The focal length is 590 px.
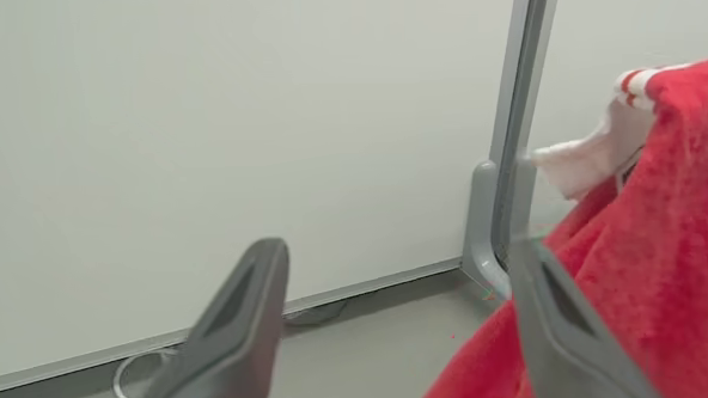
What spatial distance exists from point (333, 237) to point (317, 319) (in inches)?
6.77

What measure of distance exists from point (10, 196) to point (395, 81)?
1.415 ft

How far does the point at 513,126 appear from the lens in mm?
845

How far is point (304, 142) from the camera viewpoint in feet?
2.335

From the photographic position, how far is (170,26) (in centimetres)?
59.7

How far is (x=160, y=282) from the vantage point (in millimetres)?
713

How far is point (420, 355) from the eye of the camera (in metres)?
0.834

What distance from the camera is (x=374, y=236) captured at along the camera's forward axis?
822 millimetres

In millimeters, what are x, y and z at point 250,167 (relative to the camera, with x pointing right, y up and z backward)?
(-119, 36, -698)

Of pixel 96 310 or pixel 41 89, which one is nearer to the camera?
pixel 41 89

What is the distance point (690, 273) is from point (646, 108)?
0.048 metres

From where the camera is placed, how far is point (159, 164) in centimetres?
65.1

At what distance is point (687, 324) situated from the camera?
15.4 centimetres

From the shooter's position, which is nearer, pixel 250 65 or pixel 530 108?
pixel 250 65

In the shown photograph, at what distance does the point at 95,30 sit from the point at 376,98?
1.021 feet

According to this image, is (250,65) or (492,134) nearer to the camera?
(250,65)

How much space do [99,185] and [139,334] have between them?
20.2 centimetres

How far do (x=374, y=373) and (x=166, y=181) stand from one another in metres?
0.374

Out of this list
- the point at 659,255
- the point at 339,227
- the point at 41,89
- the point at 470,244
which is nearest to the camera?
the point at 659,255

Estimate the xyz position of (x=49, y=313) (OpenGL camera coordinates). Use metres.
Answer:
(-0.334, -0.127, -0.673)

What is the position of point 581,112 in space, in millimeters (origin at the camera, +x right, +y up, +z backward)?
(356, 136, -885)

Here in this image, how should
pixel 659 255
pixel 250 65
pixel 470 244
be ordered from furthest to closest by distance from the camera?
pixel 470 244 → pixel 250 65 → pixel 659 255

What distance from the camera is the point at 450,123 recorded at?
792 millimetres
